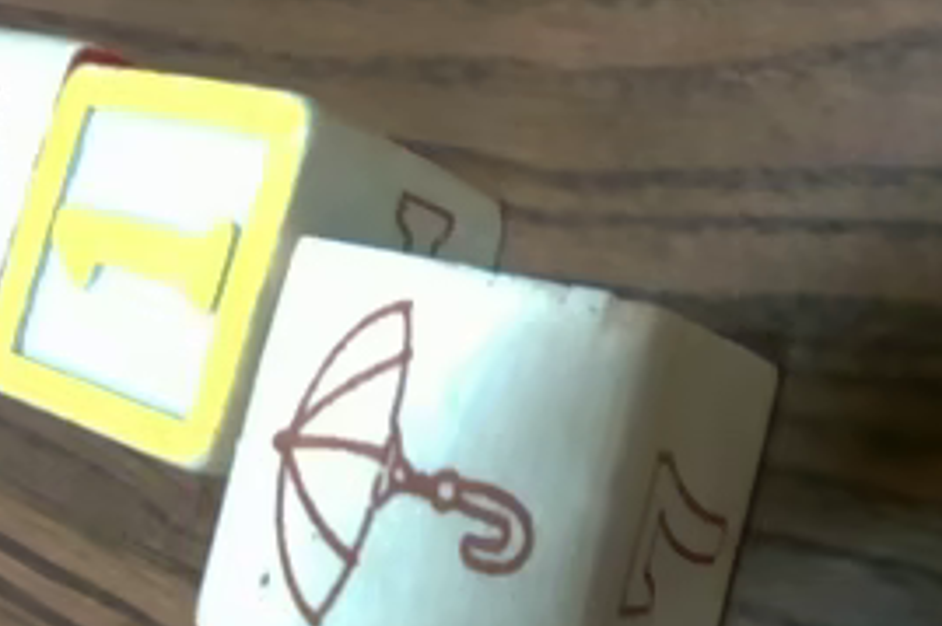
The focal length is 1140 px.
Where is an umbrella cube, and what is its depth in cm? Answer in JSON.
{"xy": [502, 428], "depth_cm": 7.3}
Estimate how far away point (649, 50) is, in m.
0.107
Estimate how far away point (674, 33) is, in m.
0.106
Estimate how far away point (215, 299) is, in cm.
8.7
